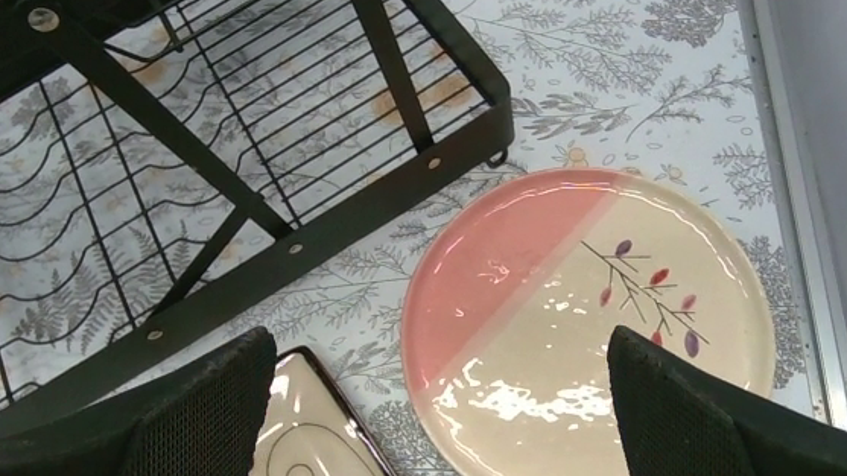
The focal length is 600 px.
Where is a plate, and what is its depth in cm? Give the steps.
Location: (563, 256)
Opposite edges: (448, 460), (708, 215)
Span in pixels = sqrt((708 - 448)**2 + (460 - 215)**2) = 357 px
Actual span ~ 21.0 cm
Distance from the camera = focal length * actual span / span in pixels = 600 * 21.0 / 357 = 35.3 cm
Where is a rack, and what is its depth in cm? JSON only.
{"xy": [269, 90], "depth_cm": 45.5}
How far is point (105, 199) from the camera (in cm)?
44.3
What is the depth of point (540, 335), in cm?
35.2
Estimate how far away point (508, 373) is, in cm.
34.7
